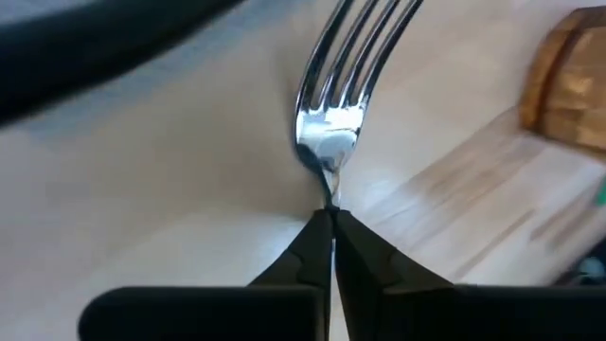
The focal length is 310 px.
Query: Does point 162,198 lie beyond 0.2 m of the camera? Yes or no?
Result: no
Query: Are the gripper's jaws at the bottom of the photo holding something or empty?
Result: Holding something
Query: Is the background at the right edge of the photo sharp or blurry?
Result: Blurry
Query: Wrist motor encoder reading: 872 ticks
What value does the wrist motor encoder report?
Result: 872 ticks
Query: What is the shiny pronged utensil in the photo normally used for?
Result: Eating food
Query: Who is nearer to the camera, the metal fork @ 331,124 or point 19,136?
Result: point 19,136
